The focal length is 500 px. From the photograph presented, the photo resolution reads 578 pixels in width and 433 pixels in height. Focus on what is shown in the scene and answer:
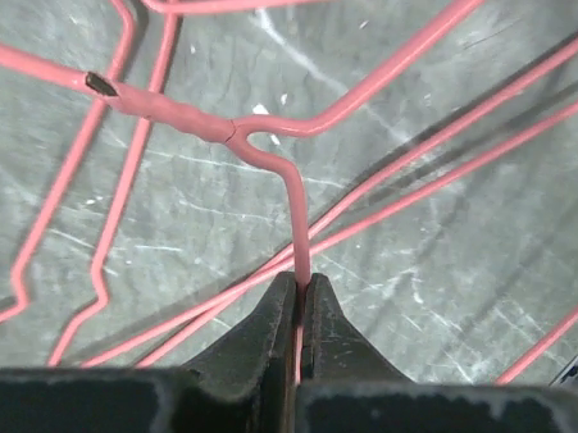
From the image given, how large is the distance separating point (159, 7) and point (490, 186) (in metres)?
0.150

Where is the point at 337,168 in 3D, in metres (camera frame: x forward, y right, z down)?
(0.211, 0.021, -0.020)

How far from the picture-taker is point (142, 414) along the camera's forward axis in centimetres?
4.1

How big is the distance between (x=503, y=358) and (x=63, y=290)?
0.233 m

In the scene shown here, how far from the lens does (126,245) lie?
0.230 metres

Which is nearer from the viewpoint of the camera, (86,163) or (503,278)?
(86,163)

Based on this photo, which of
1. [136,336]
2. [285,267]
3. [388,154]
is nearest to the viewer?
[388,154]

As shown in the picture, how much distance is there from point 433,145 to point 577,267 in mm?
107

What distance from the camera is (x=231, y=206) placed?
0.721ft

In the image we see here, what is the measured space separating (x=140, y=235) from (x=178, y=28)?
0.300 feet

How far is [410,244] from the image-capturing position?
0.231m

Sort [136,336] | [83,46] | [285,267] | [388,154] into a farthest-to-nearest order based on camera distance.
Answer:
1. [136,336]
2. [285,267]
3. [388,154]
4. [83,46]

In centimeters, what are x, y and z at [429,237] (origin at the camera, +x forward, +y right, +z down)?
(22.9, 6.6, 1.0)

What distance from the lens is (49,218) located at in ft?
0.715

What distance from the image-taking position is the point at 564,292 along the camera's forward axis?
0.247 m

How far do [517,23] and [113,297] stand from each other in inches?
8.33

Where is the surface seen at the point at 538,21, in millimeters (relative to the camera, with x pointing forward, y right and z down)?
(179, 92, -72)

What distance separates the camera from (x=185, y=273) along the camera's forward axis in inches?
9.39

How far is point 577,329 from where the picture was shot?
26.2 cm

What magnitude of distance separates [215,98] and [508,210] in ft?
0.449

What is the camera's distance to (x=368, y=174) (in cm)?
21.2

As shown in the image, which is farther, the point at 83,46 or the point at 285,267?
the point at 285,267

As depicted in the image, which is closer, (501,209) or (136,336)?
(501,209)
